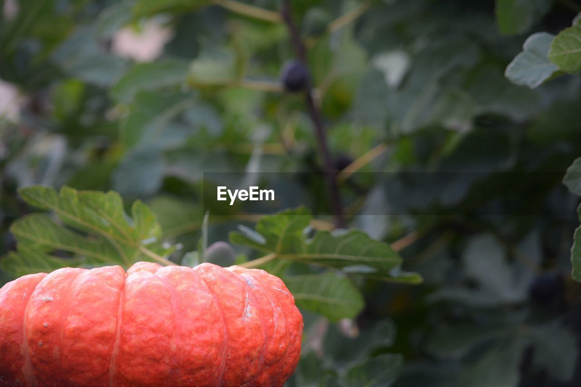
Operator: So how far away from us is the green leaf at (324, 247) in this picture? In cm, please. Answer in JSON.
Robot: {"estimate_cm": 83.3}
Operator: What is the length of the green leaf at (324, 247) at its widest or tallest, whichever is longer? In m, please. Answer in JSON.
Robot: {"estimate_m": 0.166}
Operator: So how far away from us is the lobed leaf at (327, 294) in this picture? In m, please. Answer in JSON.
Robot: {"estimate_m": 0.905}
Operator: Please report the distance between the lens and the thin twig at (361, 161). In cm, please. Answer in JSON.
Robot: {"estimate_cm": 117.4}
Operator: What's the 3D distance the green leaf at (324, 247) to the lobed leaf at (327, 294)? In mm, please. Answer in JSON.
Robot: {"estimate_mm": 88}
